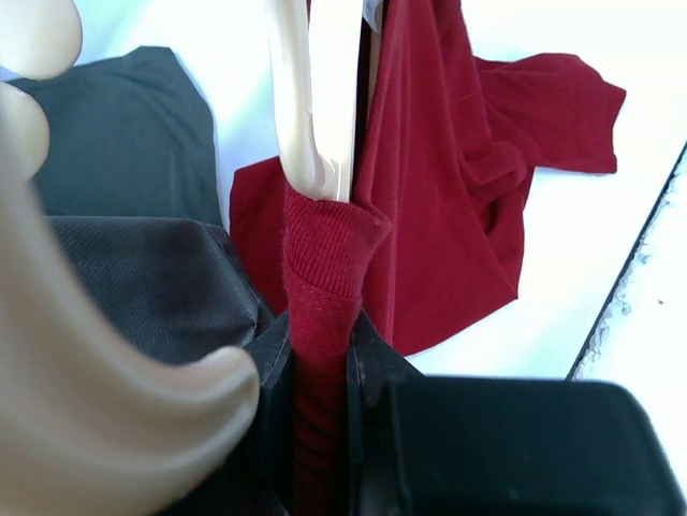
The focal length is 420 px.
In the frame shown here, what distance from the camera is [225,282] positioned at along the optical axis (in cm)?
18.7

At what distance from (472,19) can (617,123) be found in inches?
6.48

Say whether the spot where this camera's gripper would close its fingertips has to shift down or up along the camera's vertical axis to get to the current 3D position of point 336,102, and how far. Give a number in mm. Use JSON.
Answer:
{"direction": "up", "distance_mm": 56}

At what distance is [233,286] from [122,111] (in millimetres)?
345

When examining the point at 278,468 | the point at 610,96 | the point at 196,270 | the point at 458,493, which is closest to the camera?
the point at 458,493

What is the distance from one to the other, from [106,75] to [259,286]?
0.28 m

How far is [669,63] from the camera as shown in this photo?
36.9 centimetres

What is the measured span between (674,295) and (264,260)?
352 millimetres

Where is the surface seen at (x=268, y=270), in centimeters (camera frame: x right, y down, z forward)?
(-6.5, 0.5, 39.0)

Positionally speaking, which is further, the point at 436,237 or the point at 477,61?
the point at 477,61

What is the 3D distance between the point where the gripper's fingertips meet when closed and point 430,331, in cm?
22.2

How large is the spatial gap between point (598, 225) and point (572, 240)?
0.084ft

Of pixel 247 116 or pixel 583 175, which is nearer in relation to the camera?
pixel 583 175

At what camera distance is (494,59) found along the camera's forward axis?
1.283 feet

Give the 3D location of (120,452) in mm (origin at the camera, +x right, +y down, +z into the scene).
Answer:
(-18, 15, 34)

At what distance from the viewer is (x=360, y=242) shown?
0.10m

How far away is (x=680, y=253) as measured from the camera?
1.138 ft

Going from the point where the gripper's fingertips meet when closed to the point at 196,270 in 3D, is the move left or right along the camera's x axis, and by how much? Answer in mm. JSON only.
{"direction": "left", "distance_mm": 56}

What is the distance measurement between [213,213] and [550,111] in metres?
0.32

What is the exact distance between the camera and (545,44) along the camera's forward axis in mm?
386

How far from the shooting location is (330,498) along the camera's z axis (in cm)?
10.0

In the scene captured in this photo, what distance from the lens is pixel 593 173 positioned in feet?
1.20

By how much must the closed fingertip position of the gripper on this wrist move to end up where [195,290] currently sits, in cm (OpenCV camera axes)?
(-5.4, -0.6, 2.4)

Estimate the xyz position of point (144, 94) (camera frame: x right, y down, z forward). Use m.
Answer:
(-0.198, -0.174, 0.423)

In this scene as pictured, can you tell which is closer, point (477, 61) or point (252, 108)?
point (477, 61)

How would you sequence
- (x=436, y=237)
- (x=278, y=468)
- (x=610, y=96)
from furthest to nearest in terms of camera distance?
(x=610, y=96)
(x=436, y=237)
(x=278, y=468)

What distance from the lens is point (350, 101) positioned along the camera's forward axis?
101 millimetres
